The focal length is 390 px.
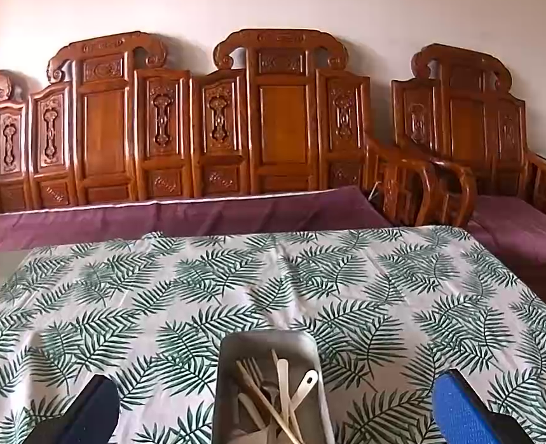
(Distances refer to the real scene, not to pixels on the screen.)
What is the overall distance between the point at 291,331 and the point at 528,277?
3.157 feet

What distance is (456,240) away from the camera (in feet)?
2.857

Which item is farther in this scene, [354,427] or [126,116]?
[126,116]

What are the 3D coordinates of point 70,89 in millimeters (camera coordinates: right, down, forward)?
(-806, -552, 1359)

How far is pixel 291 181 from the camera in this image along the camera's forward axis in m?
1.499

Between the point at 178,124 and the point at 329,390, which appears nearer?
the point at 329,390

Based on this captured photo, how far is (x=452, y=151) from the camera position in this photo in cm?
151.8

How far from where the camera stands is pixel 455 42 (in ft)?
4.781

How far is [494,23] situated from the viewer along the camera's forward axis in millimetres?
1423

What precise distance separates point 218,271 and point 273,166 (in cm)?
81.8

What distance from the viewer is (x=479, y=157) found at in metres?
1.527

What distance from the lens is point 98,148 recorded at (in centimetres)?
141.1

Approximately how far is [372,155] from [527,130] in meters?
0.909

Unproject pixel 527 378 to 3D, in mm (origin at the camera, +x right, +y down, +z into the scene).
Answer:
(370, 215, 442)

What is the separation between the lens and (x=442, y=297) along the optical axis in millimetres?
647

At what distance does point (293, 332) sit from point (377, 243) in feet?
1.376

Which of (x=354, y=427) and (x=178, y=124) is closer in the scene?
(x=354, y=427)

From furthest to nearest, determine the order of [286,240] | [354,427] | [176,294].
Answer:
[286,240] → [176,294] → [354,427]

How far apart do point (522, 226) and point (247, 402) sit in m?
1.209

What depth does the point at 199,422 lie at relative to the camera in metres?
0.406

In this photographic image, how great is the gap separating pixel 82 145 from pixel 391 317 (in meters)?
1.326

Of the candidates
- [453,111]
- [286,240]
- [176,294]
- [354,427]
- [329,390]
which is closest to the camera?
[354,427]

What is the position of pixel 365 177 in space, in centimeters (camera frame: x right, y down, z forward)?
(35.6, -17.6, 148.9)
